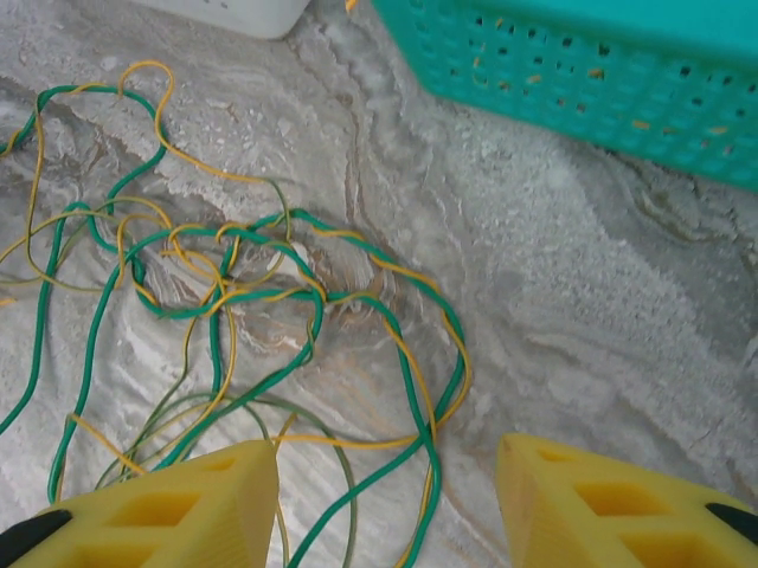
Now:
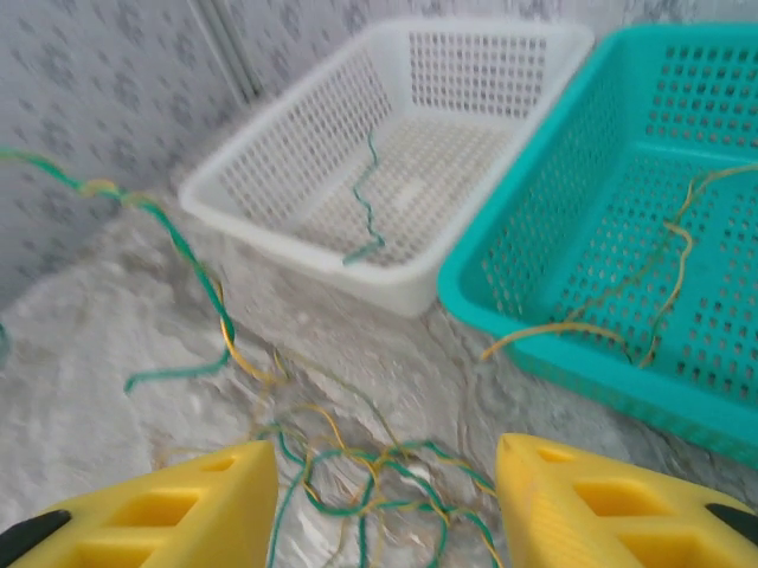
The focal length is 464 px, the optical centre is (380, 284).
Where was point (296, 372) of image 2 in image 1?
[107, 142]
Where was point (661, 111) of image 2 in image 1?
out of view
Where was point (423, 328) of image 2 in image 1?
[290, 55]
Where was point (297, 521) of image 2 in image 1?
[125, 342]
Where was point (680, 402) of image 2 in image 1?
[734, 22]
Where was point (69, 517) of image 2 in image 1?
on the gripper
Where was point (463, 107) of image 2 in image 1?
out of view
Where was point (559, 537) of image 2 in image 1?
on the gripper
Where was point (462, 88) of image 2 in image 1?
out of view
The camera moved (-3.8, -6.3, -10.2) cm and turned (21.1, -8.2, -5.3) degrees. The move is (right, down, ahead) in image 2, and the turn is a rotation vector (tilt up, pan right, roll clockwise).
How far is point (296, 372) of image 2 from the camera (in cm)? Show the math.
Match in image 1: (107, 142)
Lens distortion: small
Corrected for the turn = (107, 142) rotated by (-21.1, 8.2, 5.3) degrees = (206, 302)
Parallax in x = 206 - 296 = -90 px
Pixels from centre = 206 - 380 = -174 px
Depth = (focal length * move right - pixels from centre * move ahead) / parallax = (464 * (-3.8) - (-174) * (-10.2)) / (-90) = (-1763.2 - 1774.8) / (-90) = -3538 / (-90) = 39.3 cm
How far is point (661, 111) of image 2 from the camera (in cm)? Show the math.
Match in image 1: out of view, so can't triangulate
Depth ~ 42.8 cm
